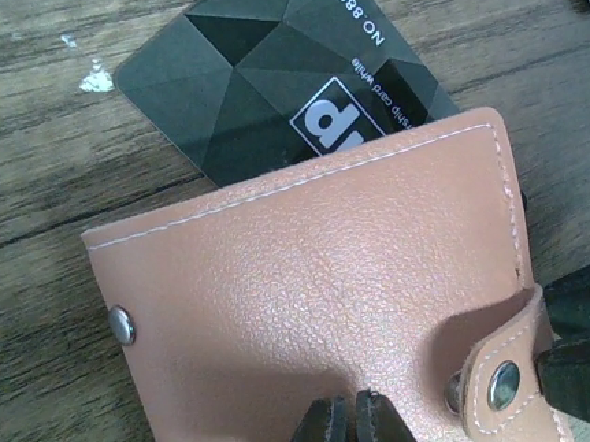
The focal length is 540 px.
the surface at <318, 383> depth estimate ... 3.6 inches
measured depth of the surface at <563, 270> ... 5.4 inches
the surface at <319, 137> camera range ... 4.4 inches
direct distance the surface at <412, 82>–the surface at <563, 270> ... 2.6 inches
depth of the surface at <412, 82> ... 4.7 inches
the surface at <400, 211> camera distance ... 3.8 inches
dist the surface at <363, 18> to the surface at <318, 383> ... 3.0 inches
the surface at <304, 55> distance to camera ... 4.4 inches
